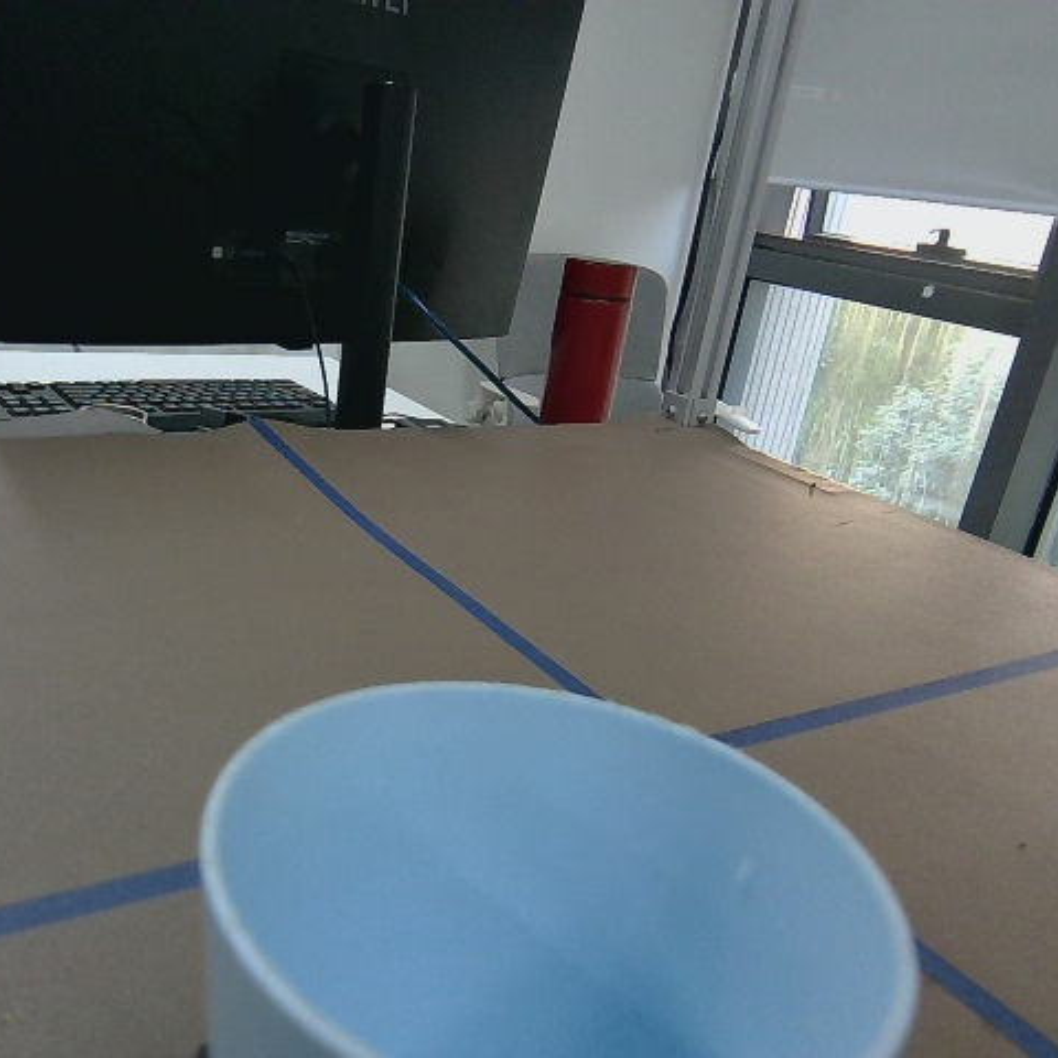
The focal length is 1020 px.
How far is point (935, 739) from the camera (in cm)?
40.1
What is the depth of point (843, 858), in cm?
15.2
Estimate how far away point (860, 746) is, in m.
0.388
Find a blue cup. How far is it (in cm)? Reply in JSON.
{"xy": [455, 869], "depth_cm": 18.6}
